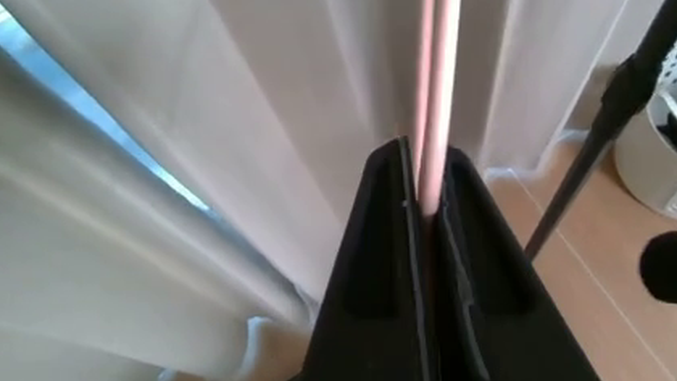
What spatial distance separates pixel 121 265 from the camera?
69.0 centimetres

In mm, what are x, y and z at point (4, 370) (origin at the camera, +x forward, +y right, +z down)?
(769, -463, 250)

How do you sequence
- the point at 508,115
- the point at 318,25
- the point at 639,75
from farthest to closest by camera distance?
the point at 508,115, the point at 318,25, the point at 639,75

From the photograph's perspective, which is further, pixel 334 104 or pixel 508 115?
pixel 508 115

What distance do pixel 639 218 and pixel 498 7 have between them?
70.1cm

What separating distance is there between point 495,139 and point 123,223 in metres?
0.76

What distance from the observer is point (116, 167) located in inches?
21.15

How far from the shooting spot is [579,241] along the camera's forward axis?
1.14m

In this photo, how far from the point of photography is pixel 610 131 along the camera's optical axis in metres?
0.44

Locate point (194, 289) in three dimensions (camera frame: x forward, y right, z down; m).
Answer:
(0.916, -0.242, 0.168)

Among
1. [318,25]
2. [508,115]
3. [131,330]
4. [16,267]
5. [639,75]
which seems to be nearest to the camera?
[639,75]

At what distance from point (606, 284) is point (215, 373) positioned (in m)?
0.84

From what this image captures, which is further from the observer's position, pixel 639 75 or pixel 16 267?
pixel 16 267

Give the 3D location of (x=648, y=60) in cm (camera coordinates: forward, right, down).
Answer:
(35.1, 21.8, -9.1)

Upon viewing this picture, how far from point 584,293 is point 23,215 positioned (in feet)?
3.35

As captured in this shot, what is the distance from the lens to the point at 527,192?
120.2cm

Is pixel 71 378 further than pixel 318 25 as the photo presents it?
Yes

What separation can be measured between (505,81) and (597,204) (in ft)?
1.52

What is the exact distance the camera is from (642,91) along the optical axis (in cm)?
37.9

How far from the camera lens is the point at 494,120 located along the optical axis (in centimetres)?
101.2

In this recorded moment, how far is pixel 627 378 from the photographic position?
101.3 centimetres

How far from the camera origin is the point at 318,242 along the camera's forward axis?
2.998ft

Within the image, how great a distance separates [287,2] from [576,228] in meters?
0.95
